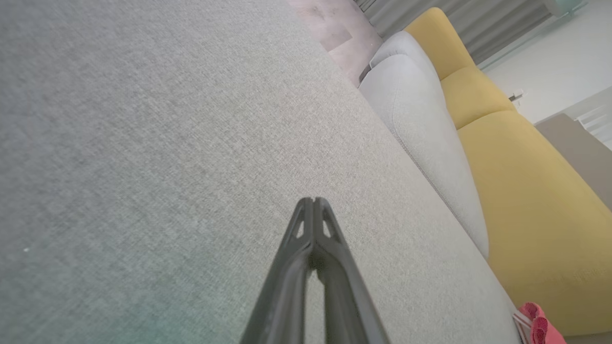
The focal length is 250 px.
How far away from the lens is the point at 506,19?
2.738m

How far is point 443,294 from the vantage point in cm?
25.2

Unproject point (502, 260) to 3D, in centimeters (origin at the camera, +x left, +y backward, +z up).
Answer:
(-61.6, -73.7, -27.7)

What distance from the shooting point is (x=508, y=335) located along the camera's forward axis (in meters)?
0.350

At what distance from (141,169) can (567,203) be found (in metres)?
1.104

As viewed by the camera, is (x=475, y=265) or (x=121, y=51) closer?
(x=121, y=51)

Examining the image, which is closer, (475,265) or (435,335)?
(435,335)

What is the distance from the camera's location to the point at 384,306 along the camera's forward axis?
0.605 feet

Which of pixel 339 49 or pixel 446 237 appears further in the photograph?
pixel 339 49

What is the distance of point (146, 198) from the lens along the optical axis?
11.5 cm

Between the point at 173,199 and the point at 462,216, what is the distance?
2.422 feet

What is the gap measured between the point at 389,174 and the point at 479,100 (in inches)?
69.80

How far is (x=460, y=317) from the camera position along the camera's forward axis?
25.6cm

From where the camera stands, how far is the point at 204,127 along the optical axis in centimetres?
15.1

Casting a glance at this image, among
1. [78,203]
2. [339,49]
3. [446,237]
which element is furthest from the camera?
[339,49]

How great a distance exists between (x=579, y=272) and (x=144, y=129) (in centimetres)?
96.8

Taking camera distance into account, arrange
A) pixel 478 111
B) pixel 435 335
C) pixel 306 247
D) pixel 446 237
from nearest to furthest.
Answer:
pixel 306 247
pixel 435 335
pixel 446 237
pixel 478 111

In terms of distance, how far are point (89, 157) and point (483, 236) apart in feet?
2.946

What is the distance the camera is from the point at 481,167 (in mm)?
1132

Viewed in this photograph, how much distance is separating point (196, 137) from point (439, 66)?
9.429 ft

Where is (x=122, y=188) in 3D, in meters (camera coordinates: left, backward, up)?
(0.082, -0.111, -0.007)

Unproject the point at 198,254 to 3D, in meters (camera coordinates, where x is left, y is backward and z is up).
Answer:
(0.052, -0.119, -0.040)

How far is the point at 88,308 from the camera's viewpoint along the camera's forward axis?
0.088 meters
